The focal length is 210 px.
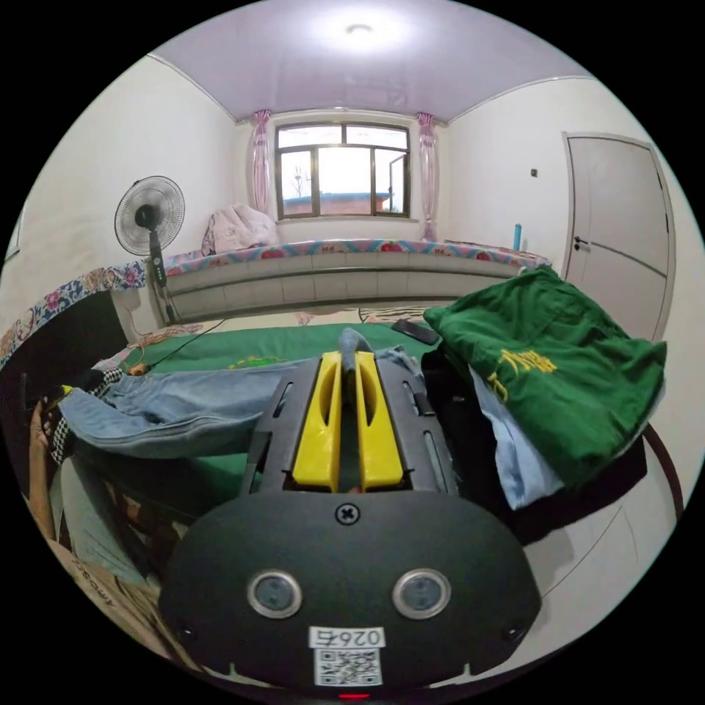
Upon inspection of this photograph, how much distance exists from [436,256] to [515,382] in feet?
6.476

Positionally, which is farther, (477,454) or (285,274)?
(285,274)

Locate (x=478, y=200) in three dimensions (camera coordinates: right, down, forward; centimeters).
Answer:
(228.2, -289.9, 274.8)

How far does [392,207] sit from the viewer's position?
11.957 ft

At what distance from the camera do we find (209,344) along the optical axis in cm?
101.7

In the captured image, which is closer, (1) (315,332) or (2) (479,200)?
(1) (315,332)

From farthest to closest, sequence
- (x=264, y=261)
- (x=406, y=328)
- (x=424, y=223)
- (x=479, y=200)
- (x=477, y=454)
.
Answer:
(x=424, y=223), (x=479, y=200), (x=264, y=261), (x=406, y=328), (x=477, y=454)

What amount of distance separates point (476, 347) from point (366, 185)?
179.17 inches

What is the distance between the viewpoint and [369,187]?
337.0 cm

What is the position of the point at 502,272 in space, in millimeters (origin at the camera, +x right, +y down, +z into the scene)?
(1802, -1047, 2013)

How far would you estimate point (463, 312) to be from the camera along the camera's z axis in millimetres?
521

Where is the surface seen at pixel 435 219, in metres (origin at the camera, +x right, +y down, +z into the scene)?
(1.726, -2.984, 3.669)

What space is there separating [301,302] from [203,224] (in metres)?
2.360

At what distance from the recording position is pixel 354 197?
3.448m

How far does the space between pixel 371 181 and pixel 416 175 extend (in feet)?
3.285

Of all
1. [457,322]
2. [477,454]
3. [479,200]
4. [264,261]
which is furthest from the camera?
[479,200]

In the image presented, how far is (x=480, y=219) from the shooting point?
9.447ft

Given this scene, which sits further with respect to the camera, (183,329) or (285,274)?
(285,274)

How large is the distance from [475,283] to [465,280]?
16.2 centimetres

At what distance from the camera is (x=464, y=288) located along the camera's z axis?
2.077 m

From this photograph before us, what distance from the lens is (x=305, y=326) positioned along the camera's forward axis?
1.150m

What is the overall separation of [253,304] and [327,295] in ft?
2.417

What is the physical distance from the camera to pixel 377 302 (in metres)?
2.016
